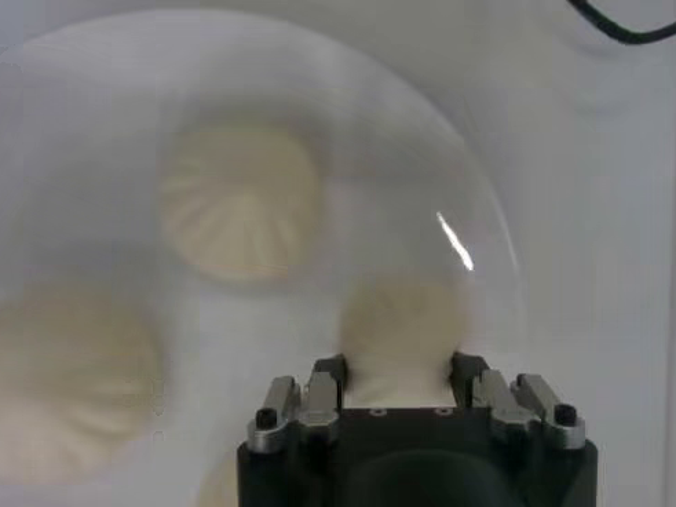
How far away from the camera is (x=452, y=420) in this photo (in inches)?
6.02

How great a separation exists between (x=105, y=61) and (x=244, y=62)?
0.198ft

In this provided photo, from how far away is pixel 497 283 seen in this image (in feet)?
0.875

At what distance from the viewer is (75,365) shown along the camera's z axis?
207mm

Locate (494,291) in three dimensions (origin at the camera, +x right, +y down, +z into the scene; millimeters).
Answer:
(95, 23, 267)

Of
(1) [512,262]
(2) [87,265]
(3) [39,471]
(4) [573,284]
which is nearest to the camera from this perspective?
(3) [39,471]

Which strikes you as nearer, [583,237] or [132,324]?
[132,324]

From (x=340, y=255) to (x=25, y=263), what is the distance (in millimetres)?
146

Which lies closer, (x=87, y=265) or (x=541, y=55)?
(x=87, y=265)

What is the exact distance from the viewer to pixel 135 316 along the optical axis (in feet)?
0.743

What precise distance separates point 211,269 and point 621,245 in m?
0.274

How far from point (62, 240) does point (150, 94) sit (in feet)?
0.258

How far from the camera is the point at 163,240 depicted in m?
0.231

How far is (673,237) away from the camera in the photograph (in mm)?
315

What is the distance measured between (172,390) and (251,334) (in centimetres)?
4.6

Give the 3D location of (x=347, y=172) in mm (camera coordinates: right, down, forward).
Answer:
(6, -44, 251)

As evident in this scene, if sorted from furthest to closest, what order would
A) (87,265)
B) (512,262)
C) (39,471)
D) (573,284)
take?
(573,284) > (512,262) > (87,265) > (39,471)

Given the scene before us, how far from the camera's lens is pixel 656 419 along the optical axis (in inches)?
12.26

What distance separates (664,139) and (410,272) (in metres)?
0.227

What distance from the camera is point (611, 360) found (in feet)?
0.991

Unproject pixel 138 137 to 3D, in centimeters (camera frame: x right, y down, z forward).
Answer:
(-9.4, -5.5, 22.4)

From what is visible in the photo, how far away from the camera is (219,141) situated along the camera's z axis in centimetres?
23.4

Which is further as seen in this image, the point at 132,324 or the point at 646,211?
the point at 646,211
